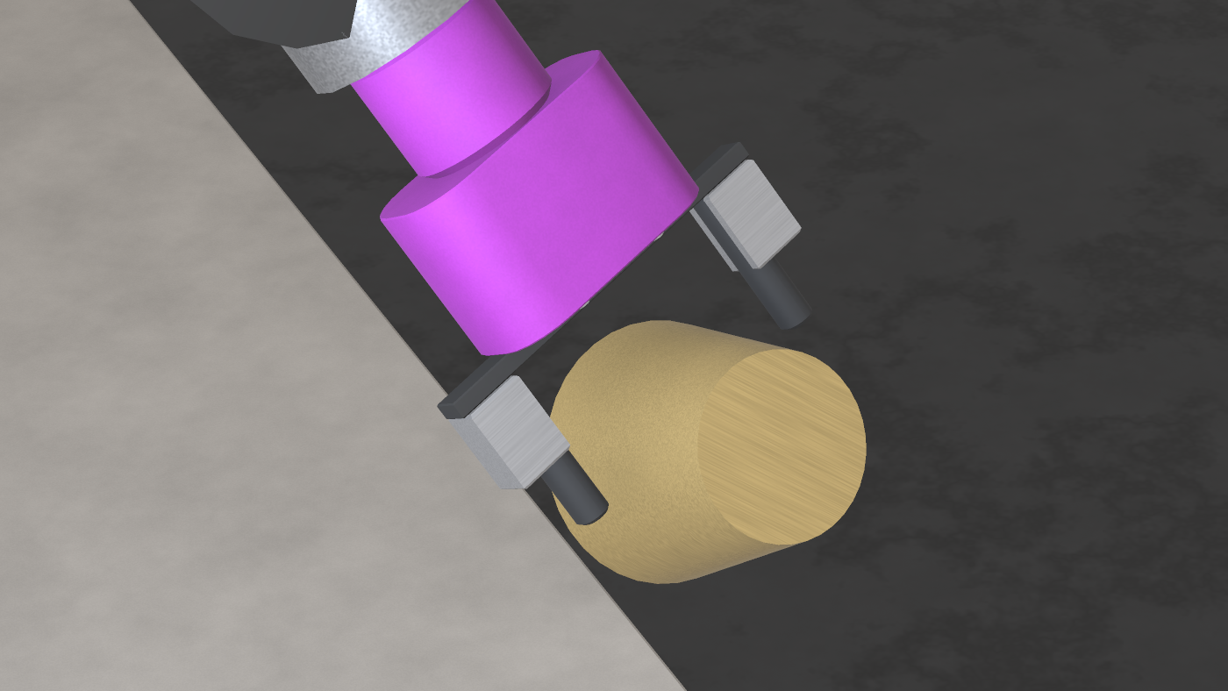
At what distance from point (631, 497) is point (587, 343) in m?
2.095

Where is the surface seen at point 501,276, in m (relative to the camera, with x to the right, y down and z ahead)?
(-0.034, -0.021, 1.089)

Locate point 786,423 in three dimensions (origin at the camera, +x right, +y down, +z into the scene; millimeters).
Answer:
(53, 24, 1114)

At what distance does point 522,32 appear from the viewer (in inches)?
146.93

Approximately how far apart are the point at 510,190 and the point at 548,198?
1.3cm

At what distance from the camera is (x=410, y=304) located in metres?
3.294

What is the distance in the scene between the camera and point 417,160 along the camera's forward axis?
1101mm

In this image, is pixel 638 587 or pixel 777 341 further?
pixel 777 341

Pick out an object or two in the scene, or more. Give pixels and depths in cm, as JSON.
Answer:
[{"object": "cup", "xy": [706, 448], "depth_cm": 110.1}]

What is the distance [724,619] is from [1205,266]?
675 millimetres

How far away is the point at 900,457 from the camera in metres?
3.048

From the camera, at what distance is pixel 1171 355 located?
3.158 m

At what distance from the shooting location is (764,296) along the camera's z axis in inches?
45.49

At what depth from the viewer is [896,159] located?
11.389 ft

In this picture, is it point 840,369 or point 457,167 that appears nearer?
point 457,167

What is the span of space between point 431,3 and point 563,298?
10.0cm

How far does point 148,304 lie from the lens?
1.878 metres

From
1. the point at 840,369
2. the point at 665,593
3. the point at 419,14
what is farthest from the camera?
the point at 840,369
